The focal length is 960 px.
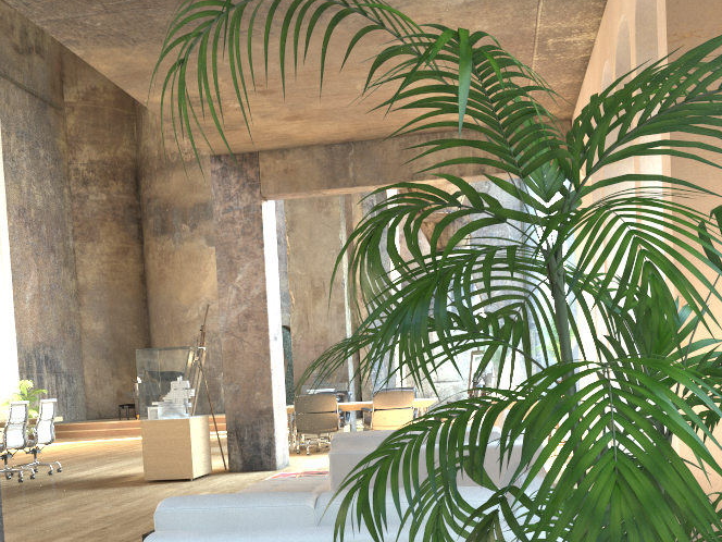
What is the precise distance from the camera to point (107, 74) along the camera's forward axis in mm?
8764

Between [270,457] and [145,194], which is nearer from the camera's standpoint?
[270,457]

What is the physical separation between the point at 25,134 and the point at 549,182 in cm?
2446

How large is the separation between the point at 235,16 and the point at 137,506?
7309 millimetres

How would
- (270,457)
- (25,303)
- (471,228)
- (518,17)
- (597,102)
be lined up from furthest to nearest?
1. (25,303)
2. (270,457)
3. (518,17)
4. (471,228)
5. (597,102)

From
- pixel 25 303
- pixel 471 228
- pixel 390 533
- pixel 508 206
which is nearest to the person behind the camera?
pixel 471 228

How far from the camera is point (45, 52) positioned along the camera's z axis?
1031 inches

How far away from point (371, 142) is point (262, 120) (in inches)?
64.1

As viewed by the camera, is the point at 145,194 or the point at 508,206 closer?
the point at 508,206

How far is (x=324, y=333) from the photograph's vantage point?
18.6 metres

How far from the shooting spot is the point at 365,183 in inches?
458

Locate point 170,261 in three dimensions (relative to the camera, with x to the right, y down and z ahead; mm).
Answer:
(-5186, -237, 26241)

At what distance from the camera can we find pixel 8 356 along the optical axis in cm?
2188

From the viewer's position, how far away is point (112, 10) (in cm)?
739

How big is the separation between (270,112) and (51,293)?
16.3 m

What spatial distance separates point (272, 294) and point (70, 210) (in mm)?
16259

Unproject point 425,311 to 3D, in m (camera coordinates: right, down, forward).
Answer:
(0.12, 0.08, 1.76)

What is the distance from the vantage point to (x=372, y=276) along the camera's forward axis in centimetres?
196

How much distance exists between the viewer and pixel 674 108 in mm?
1739

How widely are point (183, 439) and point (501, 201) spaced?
9.03 m

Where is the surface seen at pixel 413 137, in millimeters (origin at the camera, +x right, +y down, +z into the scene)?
(605, -1511, 11621)

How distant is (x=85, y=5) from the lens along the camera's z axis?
7271 mm

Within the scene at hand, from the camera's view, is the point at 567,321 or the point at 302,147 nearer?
the point at 567,321
